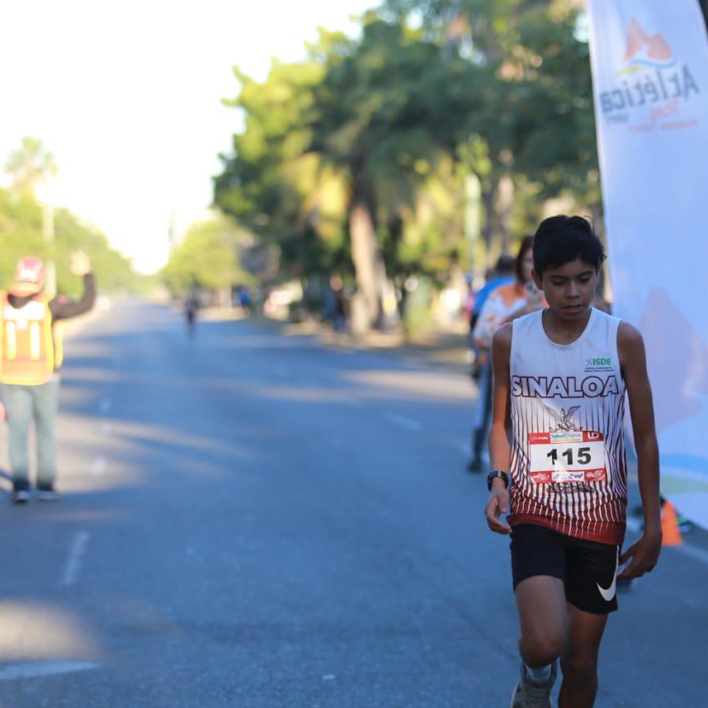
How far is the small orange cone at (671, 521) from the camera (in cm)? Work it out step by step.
Edges: (670, 502), (672, 546)
True size ~ 28.7 cm
Apparent size = sqrt((672 - 670)**2 + (546 - 502)**2) = 44 px
Focal length ~ 1580 px
Distance from the camera = focal length * true size / apparent size = 1580 * 28.7 / 44 = 1030.6 cm
